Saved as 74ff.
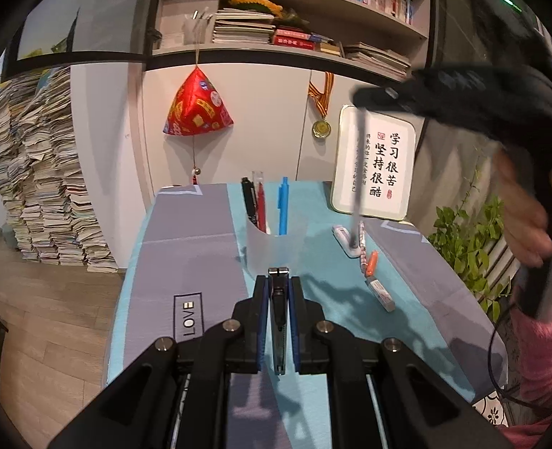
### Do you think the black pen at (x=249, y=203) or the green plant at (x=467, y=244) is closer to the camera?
the black pen

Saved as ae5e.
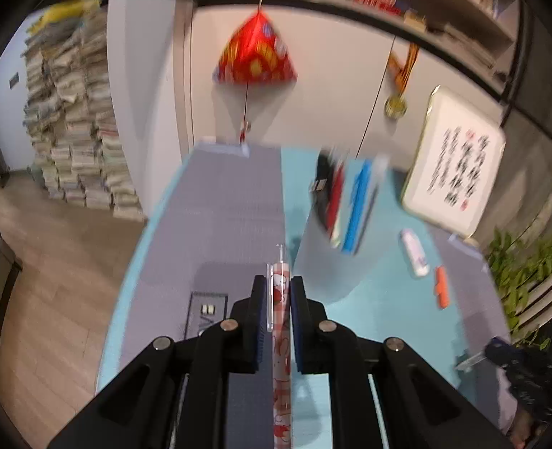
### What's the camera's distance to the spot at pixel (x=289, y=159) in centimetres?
~39.7 cm

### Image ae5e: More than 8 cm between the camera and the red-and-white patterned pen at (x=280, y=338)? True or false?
true

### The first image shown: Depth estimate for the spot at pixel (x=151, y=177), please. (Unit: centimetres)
~66.7 cm

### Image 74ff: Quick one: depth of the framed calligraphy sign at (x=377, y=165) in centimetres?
~43.9 cm

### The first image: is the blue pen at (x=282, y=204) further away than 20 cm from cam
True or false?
true

